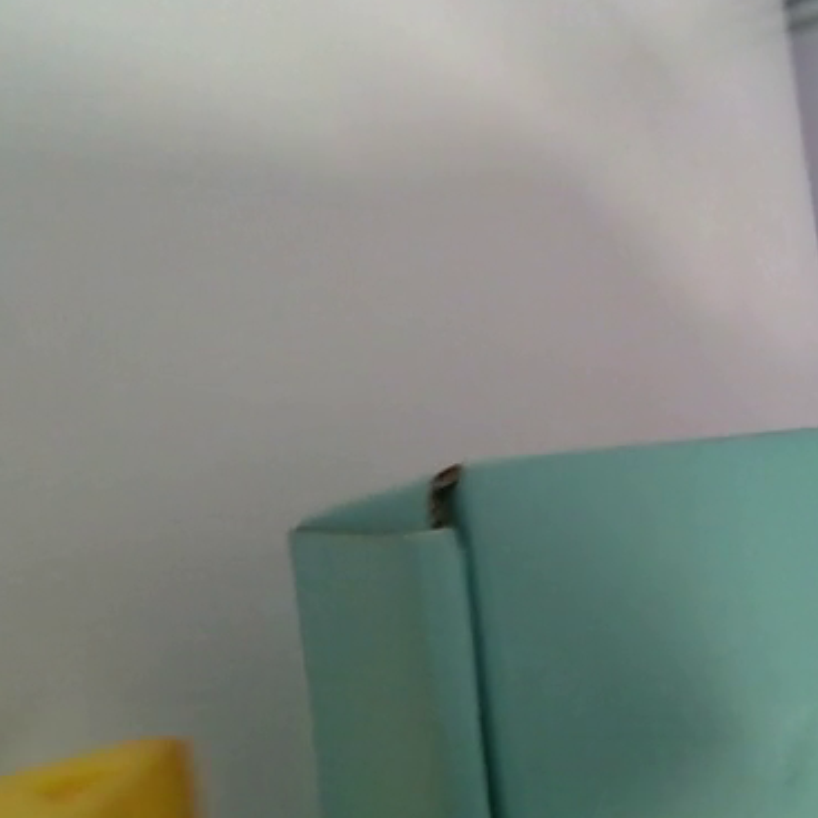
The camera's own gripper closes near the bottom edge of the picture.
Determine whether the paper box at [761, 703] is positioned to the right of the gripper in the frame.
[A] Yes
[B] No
A
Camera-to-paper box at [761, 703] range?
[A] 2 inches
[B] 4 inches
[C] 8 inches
B
